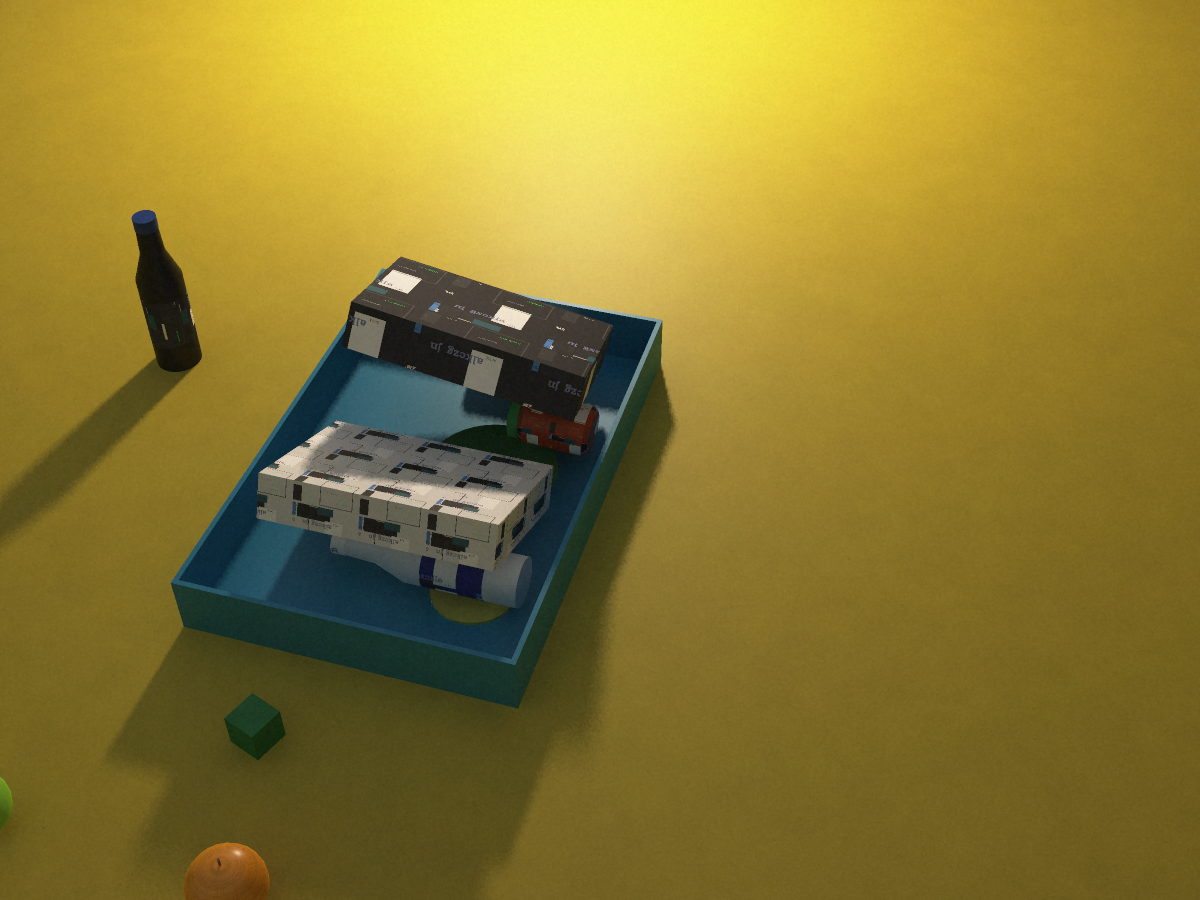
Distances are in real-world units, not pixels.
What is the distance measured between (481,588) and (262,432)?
0.433 meters

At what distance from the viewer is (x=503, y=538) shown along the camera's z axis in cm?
161.3

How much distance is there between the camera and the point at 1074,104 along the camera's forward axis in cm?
250.4

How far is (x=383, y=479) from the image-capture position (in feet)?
5.467

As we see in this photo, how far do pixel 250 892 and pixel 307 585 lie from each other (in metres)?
0.427

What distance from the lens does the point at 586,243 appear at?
2216 millimetres

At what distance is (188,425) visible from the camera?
6.320 ft

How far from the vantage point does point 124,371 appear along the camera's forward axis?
78.92 inches

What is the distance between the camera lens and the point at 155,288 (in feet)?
6.258

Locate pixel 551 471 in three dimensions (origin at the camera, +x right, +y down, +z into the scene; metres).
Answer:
(-0.058, 0.026, 1.764)

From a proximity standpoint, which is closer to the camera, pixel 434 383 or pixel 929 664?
pixel 929 664

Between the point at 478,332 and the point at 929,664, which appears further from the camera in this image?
the point at 478,332

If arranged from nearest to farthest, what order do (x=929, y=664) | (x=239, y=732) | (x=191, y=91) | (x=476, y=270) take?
1. (x=239, y=732)
2. (x=929, y=664)
3. (x=476, y=270)
4. (x=191, y=91)

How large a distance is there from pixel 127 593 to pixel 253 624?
185 millimetres

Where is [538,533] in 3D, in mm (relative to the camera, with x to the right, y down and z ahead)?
(-74, 100, 1782)

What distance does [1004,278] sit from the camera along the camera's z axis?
84.76 inches

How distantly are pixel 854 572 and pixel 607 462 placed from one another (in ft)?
1.057

